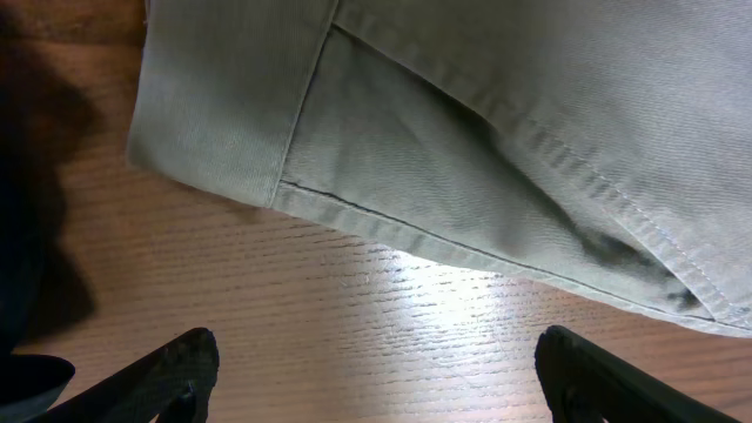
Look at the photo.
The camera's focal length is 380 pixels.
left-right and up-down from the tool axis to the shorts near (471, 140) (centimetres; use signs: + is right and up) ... (2.7, 4.3)
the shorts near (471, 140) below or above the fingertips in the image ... above
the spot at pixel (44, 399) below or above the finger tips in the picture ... below
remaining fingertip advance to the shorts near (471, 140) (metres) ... 0.036
